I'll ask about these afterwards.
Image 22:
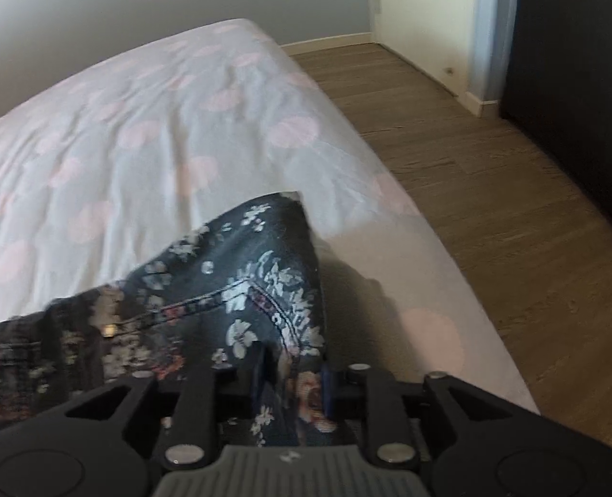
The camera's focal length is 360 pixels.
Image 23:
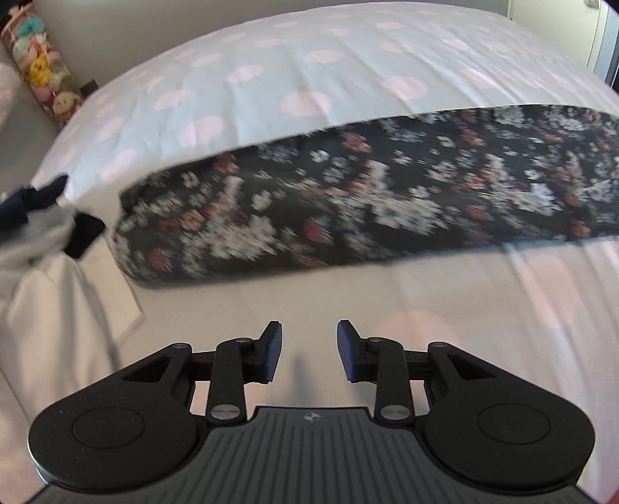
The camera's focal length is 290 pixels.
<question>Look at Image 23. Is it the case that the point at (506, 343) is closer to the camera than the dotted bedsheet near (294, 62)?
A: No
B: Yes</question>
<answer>B</answer>
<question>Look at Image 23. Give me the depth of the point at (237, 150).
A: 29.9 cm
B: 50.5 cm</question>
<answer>A</answer>
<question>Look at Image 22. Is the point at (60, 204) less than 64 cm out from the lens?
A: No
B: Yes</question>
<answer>B</answer>
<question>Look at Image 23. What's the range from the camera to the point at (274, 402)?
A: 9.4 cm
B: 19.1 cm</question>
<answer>B</answer>
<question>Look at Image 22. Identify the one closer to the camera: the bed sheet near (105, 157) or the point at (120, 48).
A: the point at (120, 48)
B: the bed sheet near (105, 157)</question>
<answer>B</answer>
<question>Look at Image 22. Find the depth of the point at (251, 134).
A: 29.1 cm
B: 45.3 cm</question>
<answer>B</answer>
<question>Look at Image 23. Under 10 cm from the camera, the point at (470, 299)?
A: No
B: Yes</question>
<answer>A</answer>
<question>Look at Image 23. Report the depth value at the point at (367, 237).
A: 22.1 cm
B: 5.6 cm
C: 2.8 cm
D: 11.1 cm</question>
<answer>A</answer>
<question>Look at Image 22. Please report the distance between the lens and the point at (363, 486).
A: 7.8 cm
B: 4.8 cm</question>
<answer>B</answer>
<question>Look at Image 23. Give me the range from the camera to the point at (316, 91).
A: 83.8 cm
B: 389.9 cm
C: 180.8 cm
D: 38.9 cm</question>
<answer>D</answer>
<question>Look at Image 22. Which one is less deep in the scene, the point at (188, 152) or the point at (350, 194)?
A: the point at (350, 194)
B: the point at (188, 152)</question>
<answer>A</answer>
